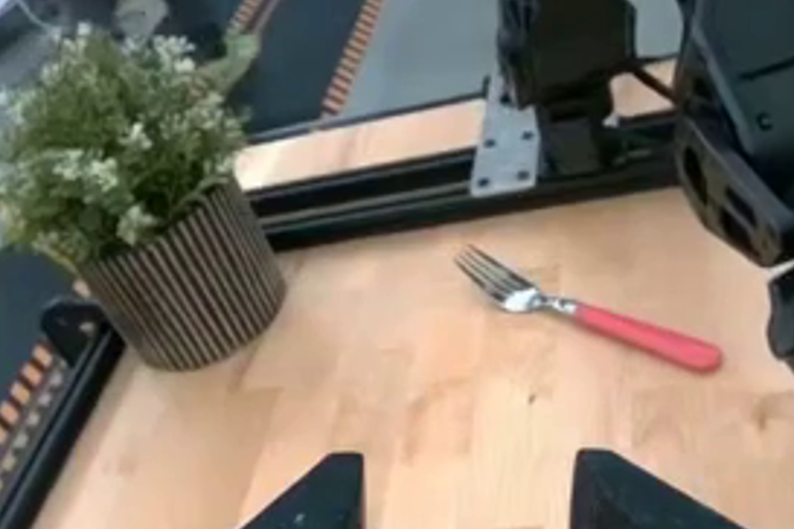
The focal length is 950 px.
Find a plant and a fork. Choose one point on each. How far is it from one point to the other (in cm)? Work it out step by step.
Plant: at (109, 140), depth ≈ 58.1 cm
Fork: at (504, 283), depth ≈ 64.3 cm
Offset in the image plane ≈ 26.6 cm
Depth offset = 64.3 - 58.1 = 6.2 cm
Distance = √(offset in the image plane² + depth offset²) = √(26.6² + 6.2²) = 27.3 cm
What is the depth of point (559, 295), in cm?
61.9
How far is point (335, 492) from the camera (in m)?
0.09
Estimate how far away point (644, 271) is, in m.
0.61
